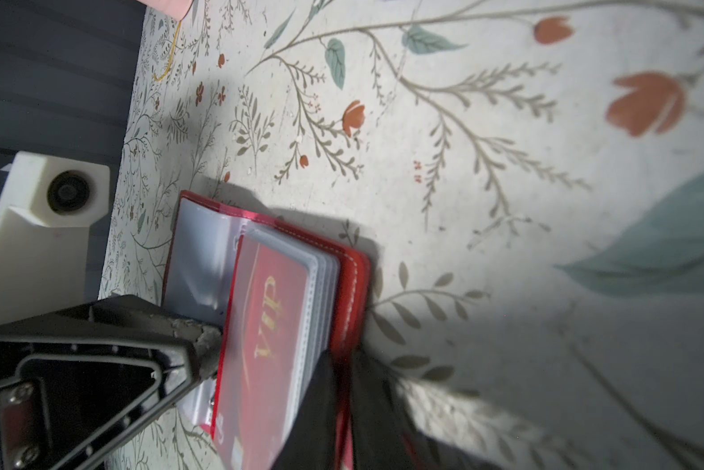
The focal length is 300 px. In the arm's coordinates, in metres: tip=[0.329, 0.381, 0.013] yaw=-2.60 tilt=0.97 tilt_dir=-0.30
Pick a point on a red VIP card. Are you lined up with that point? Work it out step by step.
Red VIP card: pixel (261, 368)
Spot straight below the gripper: (349, 368)
Error right in the image ≈ -0.028 m
Error up in the image ≈ -0.003 m
Image right, in the arm's axes = (cos(yaw), sin(yaw)) = (cos(-2.60), sin(-2.60)) = (-0.857, -0.516)
Image up, in the arm's axes = (-sin(yaw), cos(yaw)) = (0.516, -0.857)
Move = error right * image right + error up * image up = -0.028 * (-0.857, -0.516) + (-0.003) * (0.516, -0.857) = (0.022, 0.017) m
New position = tip + move = (0.329, 0.381) + (0.022, 0.017) = (0.351, 0.398) m
Distance to move = sqrt(0.022^2 + 0.017^2) = 0.028 m
Lined up (within 0.02 m)? 0.028 >= 0.02, so no
